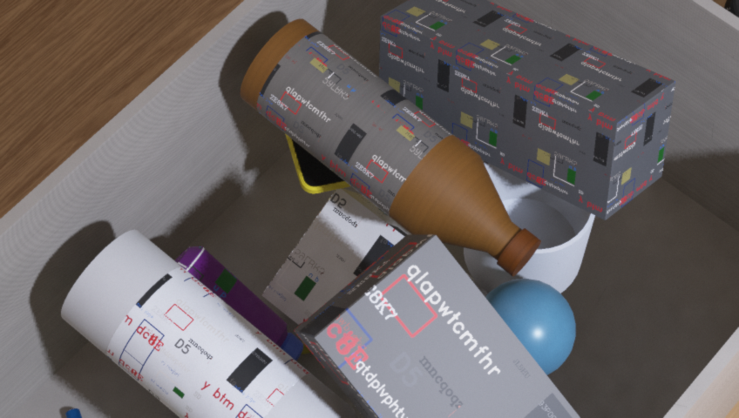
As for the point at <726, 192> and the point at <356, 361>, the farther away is the point at <726, 192>.
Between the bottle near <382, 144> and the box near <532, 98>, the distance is 101 mm.
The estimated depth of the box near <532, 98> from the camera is 1091 mm.
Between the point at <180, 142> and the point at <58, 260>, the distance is 119 mm.
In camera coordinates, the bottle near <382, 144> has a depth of 1097 mm.
